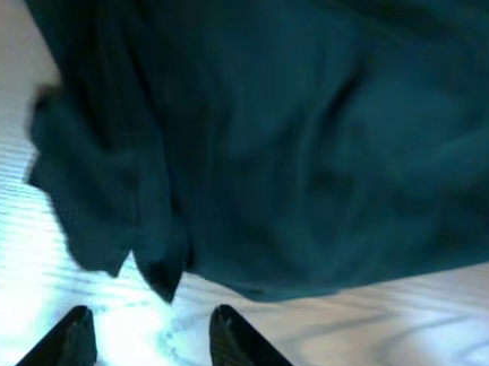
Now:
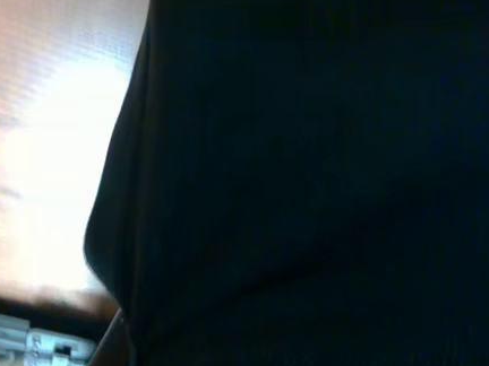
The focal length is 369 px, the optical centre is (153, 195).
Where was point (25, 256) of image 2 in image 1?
out of view
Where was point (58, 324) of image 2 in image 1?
out of view
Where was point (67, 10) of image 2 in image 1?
out of view
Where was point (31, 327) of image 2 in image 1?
out of view
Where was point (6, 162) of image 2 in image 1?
out of view
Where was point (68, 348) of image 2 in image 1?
out of view
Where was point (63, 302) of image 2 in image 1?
out of view
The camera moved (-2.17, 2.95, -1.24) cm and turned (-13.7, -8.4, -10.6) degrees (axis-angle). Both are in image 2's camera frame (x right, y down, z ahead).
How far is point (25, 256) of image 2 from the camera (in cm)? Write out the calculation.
Match in image 1: out of view, so can't triangulate
Depth ≈ 34.8 cm
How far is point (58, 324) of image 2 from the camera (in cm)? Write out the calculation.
Match in image 1: out of view, so can't triangulate
Depth ≈ 38.4 cm
